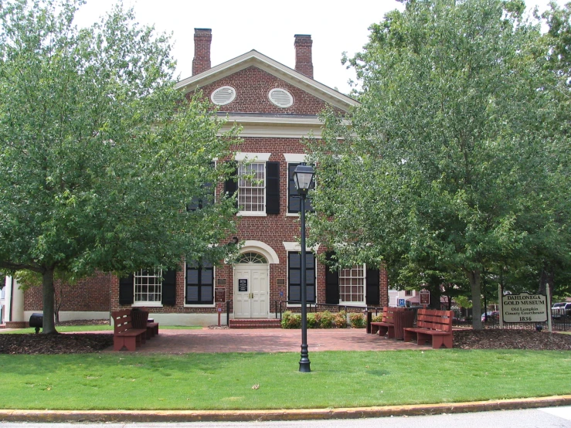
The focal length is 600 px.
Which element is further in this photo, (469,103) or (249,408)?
(469,103)

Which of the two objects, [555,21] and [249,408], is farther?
[555,21]

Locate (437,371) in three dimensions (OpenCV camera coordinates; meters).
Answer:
(2.74, 2.83, 10.83)

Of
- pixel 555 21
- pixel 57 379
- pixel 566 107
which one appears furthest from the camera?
pixel 555 21

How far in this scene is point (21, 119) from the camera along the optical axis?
1265 cm

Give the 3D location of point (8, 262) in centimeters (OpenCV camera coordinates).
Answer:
(-663, 115, 1438)

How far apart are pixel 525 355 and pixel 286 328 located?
998cm

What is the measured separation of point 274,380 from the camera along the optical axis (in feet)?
32.2

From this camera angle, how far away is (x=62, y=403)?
8.20 meters

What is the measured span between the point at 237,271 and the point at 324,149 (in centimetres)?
718

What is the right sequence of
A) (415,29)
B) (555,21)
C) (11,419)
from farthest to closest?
(555,21), (415,29), (11,419)

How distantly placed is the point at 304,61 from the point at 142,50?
37.0ft

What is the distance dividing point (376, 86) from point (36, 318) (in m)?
12.3

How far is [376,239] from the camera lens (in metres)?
15.5

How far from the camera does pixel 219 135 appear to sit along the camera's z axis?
23.5m

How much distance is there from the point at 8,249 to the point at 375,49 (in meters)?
11.6

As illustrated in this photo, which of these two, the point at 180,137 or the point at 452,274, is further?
the point at 452,274

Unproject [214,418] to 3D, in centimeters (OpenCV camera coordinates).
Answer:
(-93, 269, 791)

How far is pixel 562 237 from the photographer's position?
590 inches

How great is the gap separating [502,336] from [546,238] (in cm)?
271

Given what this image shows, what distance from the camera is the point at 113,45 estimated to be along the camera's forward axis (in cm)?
1522

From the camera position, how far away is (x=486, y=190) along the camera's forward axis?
14.7 metres

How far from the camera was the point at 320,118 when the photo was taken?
19562 millimetres
